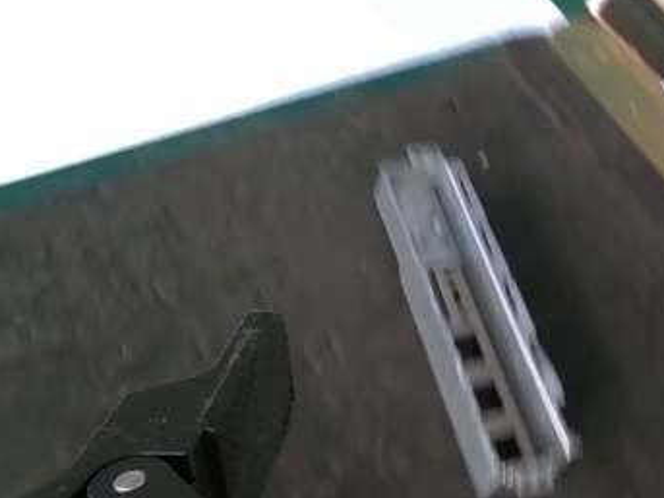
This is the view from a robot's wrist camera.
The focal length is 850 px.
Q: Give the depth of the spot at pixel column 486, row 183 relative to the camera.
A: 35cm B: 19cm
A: A
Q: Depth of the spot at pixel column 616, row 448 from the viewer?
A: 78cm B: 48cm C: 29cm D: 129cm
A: C
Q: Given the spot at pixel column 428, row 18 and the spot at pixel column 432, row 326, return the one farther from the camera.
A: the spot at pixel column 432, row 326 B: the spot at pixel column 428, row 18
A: B
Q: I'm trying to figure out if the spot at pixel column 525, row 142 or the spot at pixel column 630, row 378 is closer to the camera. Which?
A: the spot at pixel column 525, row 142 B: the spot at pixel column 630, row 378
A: B
